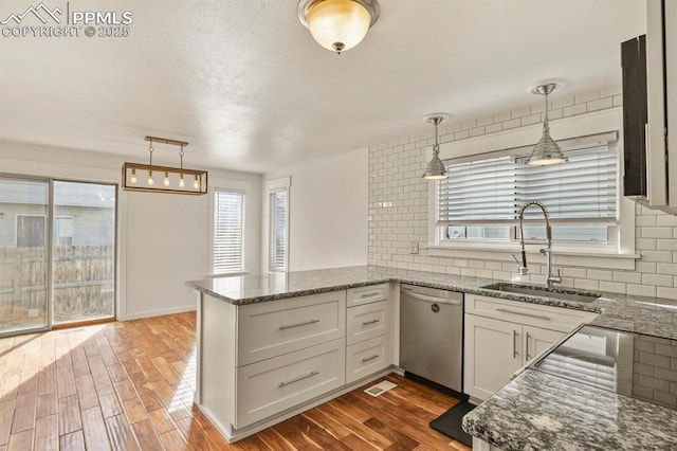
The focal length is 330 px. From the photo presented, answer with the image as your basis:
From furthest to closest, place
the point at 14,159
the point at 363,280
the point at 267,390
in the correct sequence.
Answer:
the point at 14,159, the point at 363,280, the point at 267,390

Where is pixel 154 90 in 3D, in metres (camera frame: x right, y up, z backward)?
(-1.37, 1.01, -2.50)

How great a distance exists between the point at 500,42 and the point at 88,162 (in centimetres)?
507

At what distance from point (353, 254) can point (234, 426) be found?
2587 millimetres

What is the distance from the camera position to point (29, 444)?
2041mm

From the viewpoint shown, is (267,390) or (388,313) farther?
(388,313)

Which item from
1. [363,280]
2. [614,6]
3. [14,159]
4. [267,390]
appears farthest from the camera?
[14,159]

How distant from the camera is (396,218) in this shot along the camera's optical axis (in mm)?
3814

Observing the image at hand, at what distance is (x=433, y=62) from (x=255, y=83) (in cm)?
122

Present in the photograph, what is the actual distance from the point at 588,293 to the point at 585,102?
1.42 metres

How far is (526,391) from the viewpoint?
0.83m

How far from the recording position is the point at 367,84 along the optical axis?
2412 millimetres

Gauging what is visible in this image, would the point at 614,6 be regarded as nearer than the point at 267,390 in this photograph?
Yes

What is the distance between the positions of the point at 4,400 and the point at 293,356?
2278 mm

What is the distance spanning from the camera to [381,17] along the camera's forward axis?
1646mm

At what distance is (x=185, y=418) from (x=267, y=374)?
0.73 m

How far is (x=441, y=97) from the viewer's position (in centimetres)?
264

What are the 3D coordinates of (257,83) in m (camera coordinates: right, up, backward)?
(-0.58, 1.02, -2.39)

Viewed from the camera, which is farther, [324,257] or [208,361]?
[324,257]

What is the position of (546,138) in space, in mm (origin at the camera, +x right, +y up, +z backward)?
(1416, 595, -2277)

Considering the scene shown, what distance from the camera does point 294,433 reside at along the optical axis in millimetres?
2186

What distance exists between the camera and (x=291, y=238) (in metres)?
5.46

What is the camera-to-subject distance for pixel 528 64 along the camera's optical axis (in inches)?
82.8
